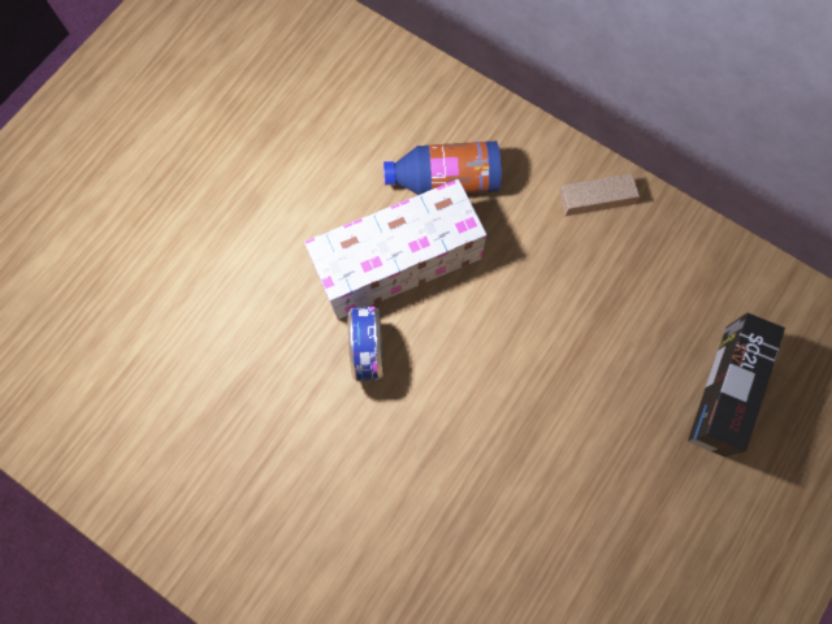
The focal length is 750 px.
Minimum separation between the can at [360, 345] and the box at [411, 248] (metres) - 0.01 metres
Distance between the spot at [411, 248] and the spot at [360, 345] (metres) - 0.13 metres
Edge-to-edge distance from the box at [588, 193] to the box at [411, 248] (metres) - 0.12 metres
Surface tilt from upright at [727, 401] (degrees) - 89°
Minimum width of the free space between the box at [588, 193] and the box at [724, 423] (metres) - 0.19 metres
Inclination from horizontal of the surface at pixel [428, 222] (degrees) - 0°
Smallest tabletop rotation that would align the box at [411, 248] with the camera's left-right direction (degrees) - 24°
